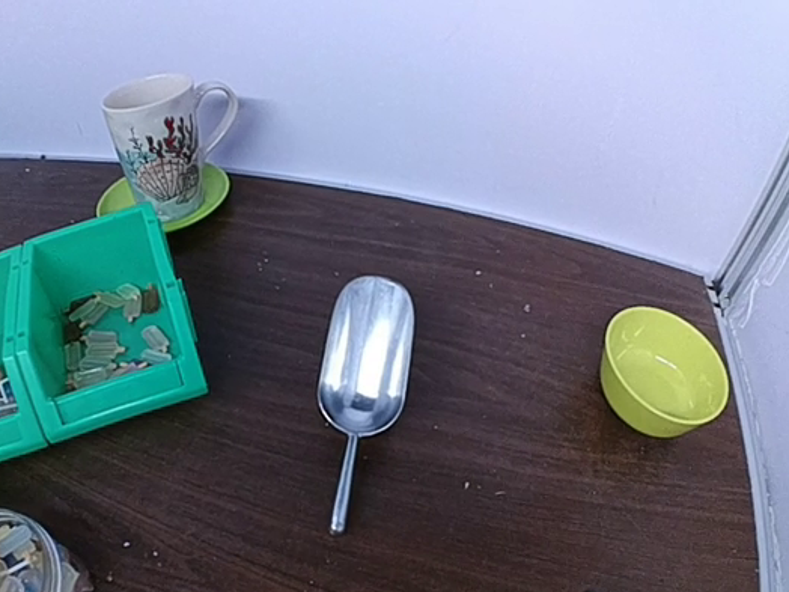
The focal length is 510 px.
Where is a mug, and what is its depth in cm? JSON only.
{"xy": [149, 113], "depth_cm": 40.3}
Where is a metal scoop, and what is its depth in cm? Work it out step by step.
Pixel: (365, 372)
Edge pixels: (341, 532), (378, 277)
Size in pixels = √((378 − 341)² + (532 − 277)²) = 258 px
True size ≈ 17.7 cm
Depth = focal length × true size / size in pixels = 510 × 17.7 / 258 = 35.0 cm
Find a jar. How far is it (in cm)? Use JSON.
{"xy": [9, 583], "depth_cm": 23.2}
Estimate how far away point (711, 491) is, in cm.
31.7
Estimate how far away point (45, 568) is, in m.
0.239
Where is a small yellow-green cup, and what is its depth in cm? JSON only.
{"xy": [666, 384], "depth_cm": 36.7}
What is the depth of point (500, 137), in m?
0.476
